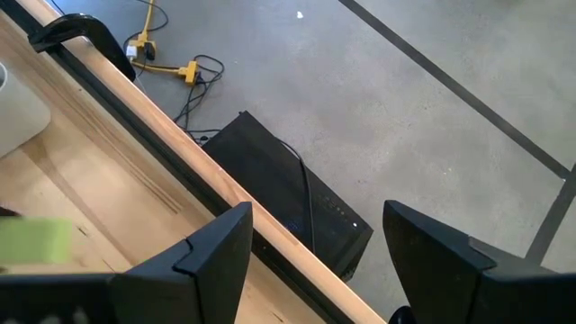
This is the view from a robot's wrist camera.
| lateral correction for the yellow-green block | left |
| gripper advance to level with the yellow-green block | 0.07 metres |
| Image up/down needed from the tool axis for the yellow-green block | down |
